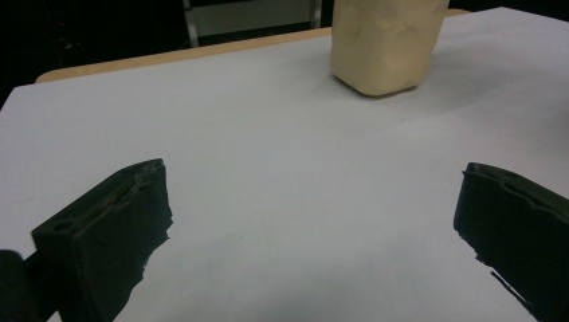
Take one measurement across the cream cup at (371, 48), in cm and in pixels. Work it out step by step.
Physical size ~ 9.6 cm
Endpoints: (332, 48), (432, 48)
Size in the image = 432 - 332 = 100 px
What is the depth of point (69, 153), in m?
0.23
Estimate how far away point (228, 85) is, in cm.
32.1
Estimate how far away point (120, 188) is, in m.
0.07
